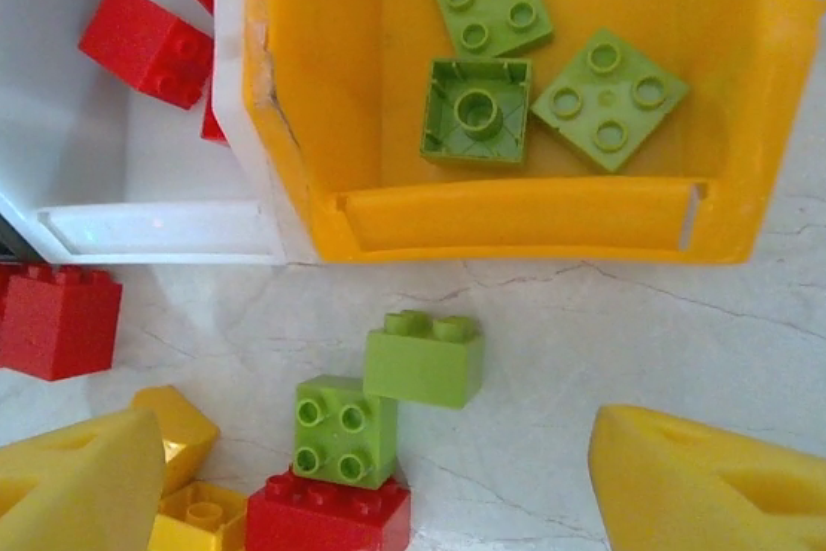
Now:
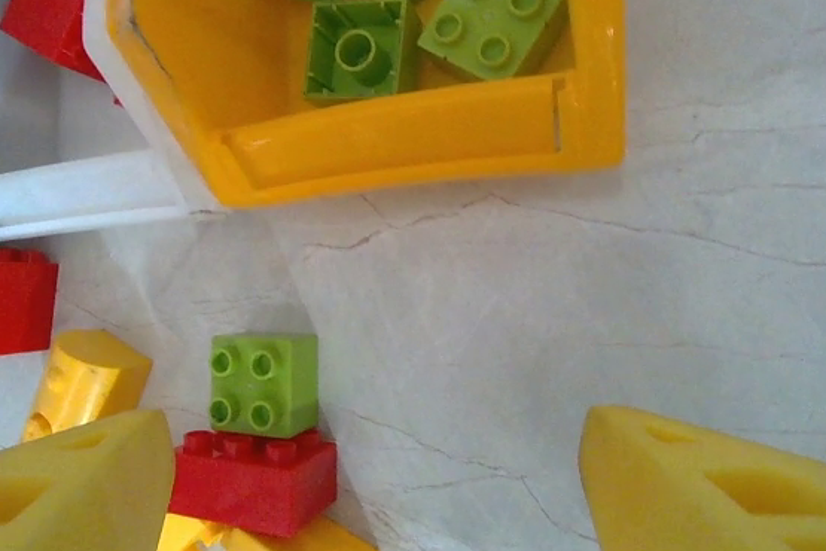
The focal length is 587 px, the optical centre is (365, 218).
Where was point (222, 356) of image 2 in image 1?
[309, 406]
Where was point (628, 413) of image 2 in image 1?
on the gripper
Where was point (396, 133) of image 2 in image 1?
[519, 215]
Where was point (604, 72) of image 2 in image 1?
[752, 188]
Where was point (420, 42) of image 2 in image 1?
[535, 109]
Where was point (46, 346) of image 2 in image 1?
[109, 366]
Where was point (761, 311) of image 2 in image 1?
out of view
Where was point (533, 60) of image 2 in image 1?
[647, 141]
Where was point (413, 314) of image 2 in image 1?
[498, 373]
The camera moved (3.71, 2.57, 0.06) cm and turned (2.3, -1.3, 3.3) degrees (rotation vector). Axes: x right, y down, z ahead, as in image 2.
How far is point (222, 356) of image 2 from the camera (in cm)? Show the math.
Match in image 1: (309, 406)
Lens distortion: small
Corrected for the turn = (309, 406) rotated by (-2.3, 1.3, -3.3) degrees = (333, 435)
Shift in x = 333 - 222 = 111 px
Pixels from centre = 333 - 365 = -32 px
Depth = (focal length · move right - pixels from centre · move ahead) / shift = (587 · 3.71 - (-32) · 0.06) / 111 = (2177.77 - (-1.92)) / 111 = 2179.69 / 111 = 19.6 cm
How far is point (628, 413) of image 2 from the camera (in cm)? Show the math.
Match in image 1: it moves with the camera, so can't triangulate
Estimated depth ≈ 8.5 cm
